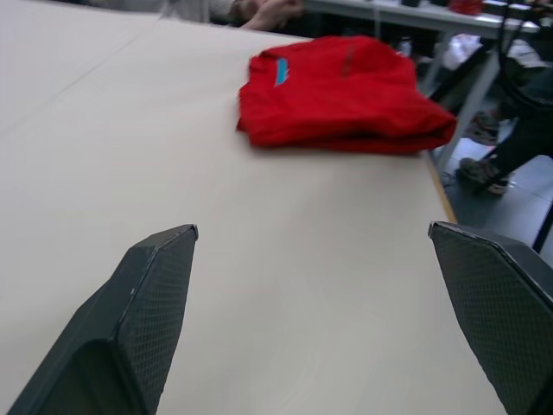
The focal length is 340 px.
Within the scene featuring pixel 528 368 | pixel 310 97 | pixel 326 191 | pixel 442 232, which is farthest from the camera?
pixel 310 97

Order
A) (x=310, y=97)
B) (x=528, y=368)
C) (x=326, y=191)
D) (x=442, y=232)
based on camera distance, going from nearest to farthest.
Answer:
(x=528, y=368)
(x=442, y=232)
(x=326, y=191)
(x=310, y=97)

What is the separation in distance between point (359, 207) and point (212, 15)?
95.5cm

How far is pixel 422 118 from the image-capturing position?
322 mm

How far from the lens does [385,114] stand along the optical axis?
32.7 cm

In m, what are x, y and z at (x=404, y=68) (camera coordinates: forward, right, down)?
(0.475, 0.182, -0.195)

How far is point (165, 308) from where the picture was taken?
2.88 inches

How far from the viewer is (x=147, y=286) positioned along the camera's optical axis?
65 mm

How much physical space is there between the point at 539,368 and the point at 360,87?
16.32 inches

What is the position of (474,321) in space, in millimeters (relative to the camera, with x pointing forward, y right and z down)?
(79, 47, 27)

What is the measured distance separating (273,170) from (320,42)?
30.9 cm

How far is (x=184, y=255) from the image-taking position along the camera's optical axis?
90 mm

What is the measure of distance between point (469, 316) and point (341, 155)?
0.838 ft

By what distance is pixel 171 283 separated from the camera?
7.8cm

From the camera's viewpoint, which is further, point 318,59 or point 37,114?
point 318,59

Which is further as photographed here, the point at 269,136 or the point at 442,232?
the point at 269,136

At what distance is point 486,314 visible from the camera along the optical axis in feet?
0.24

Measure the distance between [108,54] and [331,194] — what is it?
369 mm

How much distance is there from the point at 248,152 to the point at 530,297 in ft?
0.88

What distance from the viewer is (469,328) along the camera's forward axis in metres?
0.08

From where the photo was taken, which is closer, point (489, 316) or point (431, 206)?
point (489, 316)

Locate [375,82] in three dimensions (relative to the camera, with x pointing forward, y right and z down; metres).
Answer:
(0.446, 0.132, -0.164)

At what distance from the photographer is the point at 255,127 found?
31.6 centimetres
